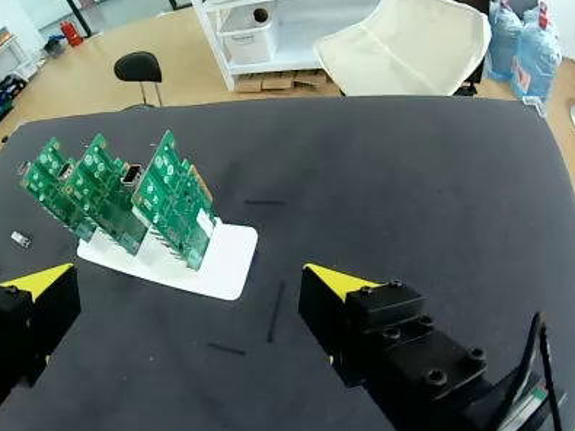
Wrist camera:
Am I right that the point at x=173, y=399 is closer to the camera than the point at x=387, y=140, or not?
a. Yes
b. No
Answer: a
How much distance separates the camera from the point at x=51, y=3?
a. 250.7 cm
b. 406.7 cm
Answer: a
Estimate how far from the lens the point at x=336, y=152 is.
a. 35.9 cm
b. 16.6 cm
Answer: a
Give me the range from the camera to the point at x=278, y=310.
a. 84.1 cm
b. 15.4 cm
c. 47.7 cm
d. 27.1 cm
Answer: d
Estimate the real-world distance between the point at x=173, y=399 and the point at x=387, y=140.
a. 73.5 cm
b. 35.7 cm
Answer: b
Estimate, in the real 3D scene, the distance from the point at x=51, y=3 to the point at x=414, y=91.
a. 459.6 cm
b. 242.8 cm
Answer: a
